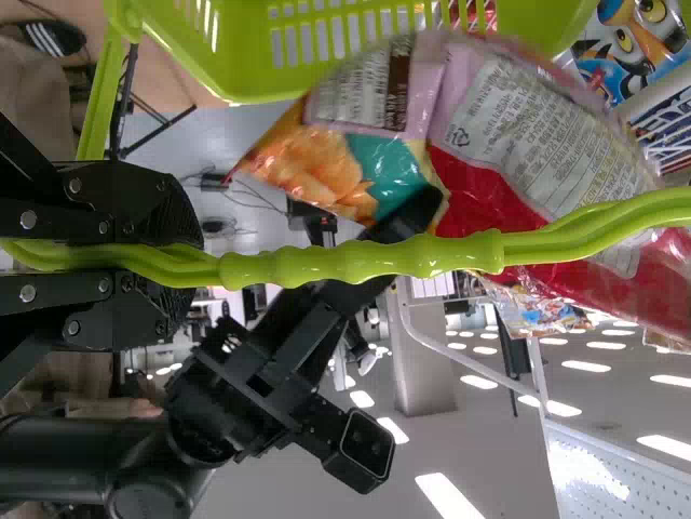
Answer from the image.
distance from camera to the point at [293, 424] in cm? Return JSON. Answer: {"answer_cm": 31.5}
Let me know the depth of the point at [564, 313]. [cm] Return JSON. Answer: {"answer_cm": 69.2}
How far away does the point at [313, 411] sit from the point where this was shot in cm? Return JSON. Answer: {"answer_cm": 33.4}
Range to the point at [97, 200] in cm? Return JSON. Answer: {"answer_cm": 14.6}
